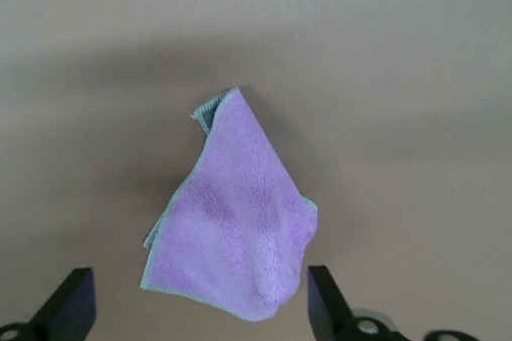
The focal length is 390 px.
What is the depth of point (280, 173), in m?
0.29
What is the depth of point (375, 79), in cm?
27.6
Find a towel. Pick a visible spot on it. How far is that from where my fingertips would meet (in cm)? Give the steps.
Where the fingertips would meet: pixel (202, 274), depth ≈ 16.4 cm
Towel: pixel (233, 232), depth ≈ 30.1 cm
Ahead = object depth - fingertip depth = 30.1 - 16.4 = 13.7 cm
Right of the fingertips ≈ 1.5 cm
Down from the fingertips ≈ 1.7 cm
Straight-line distance = sqrt(ahead^2 + right^2 + down^2) = sqrt(13.7^2 + 1.5^2 + 1.7^2) = 13.9 cm
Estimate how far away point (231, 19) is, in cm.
26.6
